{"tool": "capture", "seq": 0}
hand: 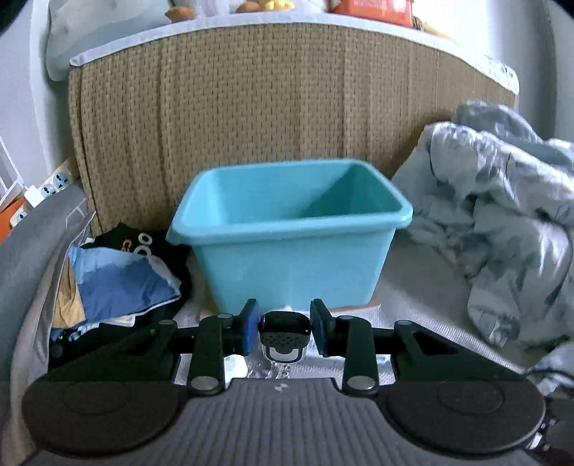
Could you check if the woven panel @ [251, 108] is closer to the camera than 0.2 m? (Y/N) N
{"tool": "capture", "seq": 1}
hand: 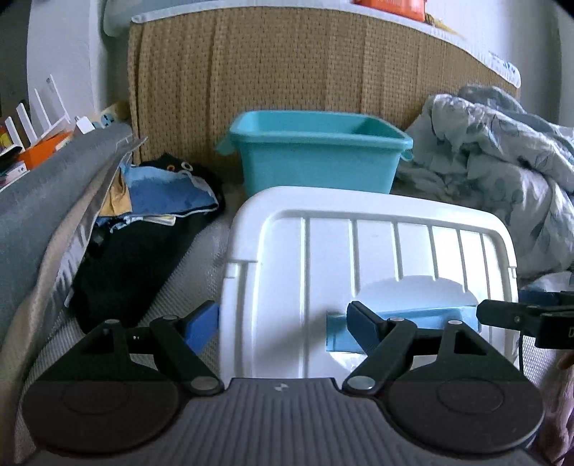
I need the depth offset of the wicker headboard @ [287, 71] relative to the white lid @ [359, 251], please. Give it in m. 0.327 m
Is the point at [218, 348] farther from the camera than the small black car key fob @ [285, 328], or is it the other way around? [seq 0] the small black car key fob @ [285, 328]
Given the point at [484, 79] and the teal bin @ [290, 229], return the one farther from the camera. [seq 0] the point at [484, 79]
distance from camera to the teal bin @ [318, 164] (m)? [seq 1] 0.353 m
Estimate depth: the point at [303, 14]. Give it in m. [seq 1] 0.427 m
